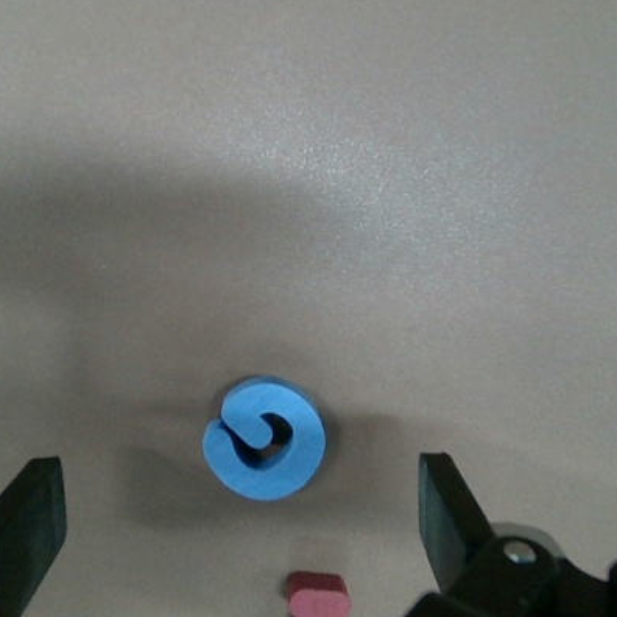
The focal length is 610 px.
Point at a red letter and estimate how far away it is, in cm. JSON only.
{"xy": [318, 589], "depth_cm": 16.5}
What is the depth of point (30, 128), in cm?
15.8
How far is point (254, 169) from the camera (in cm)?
16.3
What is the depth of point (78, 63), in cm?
15.8
